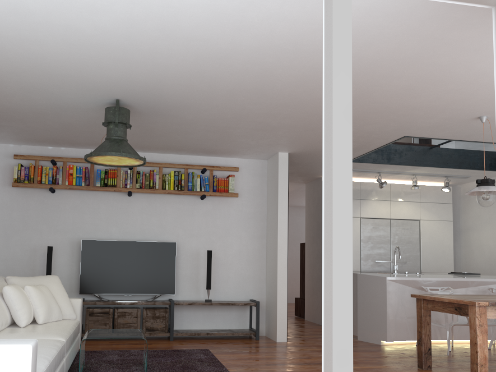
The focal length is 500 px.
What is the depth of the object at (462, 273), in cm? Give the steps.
Opposite edges: (448, 273), (480, 274)
Physical size ≈ 48.2 cm
Apparent size = √((480 − 448)² + (274 − 273)²) = 32 px
Distance = focal length × physical size ÷ apparent size = 500 × 48.2 ÷ 32 = 753.1 cm
